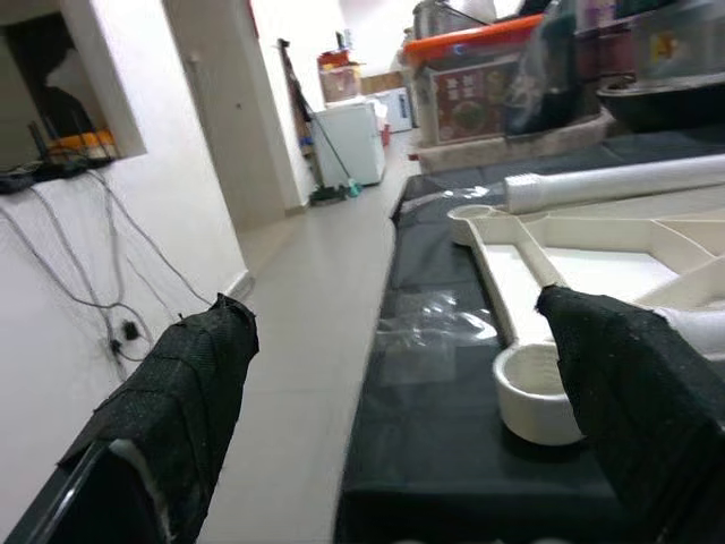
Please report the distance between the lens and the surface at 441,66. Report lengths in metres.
About 1.181 m from the camera.
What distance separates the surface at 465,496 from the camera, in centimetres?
About 22.4 cm.
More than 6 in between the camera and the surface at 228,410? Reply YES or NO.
NO
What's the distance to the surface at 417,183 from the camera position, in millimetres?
Maybe 879 mm.
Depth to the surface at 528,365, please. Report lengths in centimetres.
27.1 cm or so.
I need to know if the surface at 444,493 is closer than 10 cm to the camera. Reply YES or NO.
NO
